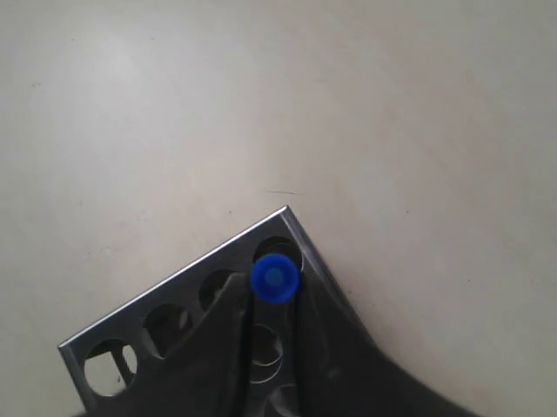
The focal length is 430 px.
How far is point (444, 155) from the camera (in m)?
0.274
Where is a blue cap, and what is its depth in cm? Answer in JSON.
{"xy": [275, 275], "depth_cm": 10.2}
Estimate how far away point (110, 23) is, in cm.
31.1
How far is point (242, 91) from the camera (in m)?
0.292
